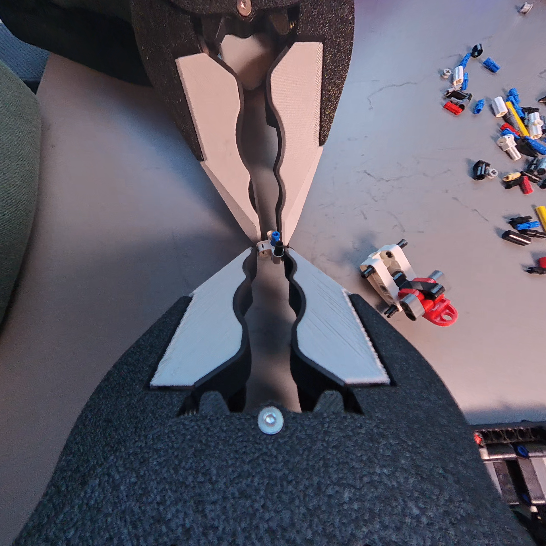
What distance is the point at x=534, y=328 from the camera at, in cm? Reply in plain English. The camera sees the point at x=534, y=328 at a depth of 16.2cm.
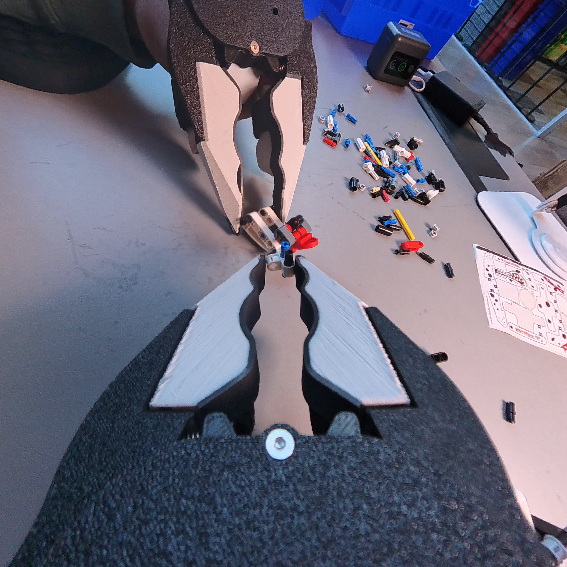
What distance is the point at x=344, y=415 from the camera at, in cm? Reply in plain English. The camera sees the point at x=344, y=415 at a depth of 6.0cm.
